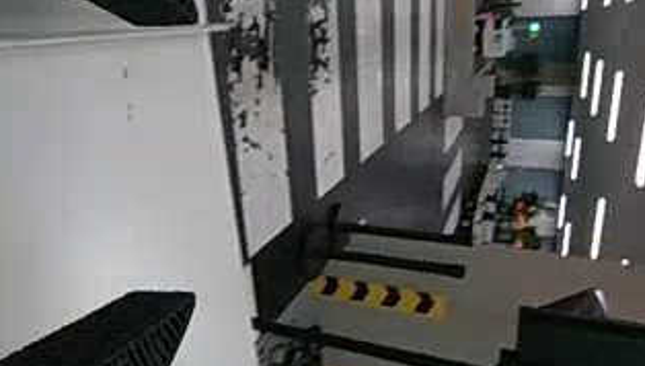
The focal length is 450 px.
In this image, the depth of the surface at (x=376, y=340) is roughly 2.6 m.
In this image, the depth of the surface at (x=444, y=62) is roughly 6.1 m.
The range from the camera to the surface at (x=370, y=15) is 3.2 m.
As the crow flies, the surface at (x=549, y=299) to the surface at (x=444, y=62) is 4.4 m.
